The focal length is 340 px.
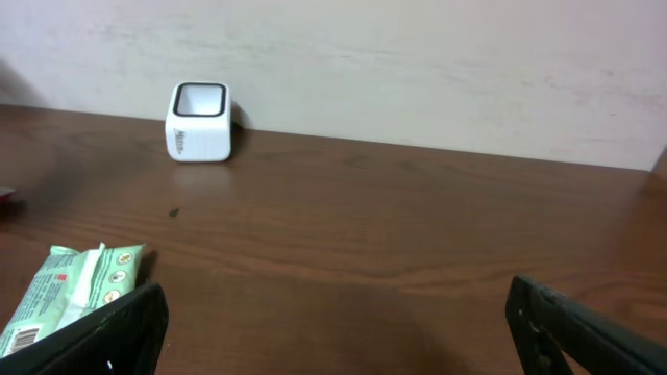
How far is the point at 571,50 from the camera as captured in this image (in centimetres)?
51.9

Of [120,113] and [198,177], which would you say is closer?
[198,177]

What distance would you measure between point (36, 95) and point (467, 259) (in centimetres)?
77.7

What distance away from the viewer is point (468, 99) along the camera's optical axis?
567 millimetres

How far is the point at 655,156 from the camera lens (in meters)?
0.599

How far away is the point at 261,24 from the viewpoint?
529 millimetres

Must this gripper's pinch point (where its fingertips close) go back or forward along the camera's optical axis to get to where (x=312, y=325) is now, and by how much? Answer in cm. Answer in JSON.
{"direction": "forward", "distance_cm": 18.4}

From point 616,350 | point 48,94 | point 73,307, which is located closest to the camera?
point 616,350

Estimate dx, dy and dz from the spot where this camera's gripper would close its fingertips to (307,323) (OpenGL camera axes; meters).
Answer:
(-0.018, -0.079, -0.186)

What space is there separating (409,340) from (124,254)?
0.252 metres

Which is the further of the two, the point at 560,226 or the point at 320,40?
the point at 320,40

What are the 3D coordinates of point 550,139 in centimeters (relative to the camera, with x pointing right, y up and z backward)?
(38.9, 8.3, -59.3)

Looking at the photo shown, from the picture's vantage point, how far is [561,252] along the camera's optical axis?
388mm

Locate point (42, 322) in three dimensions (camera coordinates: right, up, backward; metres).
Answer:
(-0.204, -0.097, -0.237)

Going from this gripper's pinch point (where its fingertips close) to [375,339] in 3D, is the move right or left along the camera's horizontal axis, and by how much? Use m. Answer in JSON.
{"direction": "right", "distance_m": 0.037}

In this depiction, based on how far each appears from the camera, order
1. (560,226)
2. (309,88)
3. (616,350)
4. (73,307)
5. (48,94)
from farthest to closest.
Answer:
(48,94), (309,88), (560,226), (73,307), (616,350)

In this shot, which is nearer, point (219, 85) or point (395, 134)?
point (219, 85)

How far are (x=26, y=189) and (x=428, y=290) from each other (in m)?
0.479

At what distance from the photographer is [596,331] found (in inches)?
2.55

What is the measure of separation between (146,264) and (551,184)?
575 millimetres

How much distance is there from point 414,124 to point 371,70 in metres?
0.122

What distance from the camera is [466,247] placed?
38.2cm

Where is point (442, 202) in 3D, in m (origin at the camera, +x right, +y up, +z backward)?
(0.152, -0.022, -0.460)

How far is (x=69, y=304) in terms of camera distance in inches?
9.77

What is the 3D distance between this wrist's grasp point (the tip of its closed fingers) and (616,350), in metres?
0.062

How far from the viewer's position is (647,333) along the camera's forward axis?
30.0cm

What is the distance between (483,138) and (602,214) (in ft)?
0.695
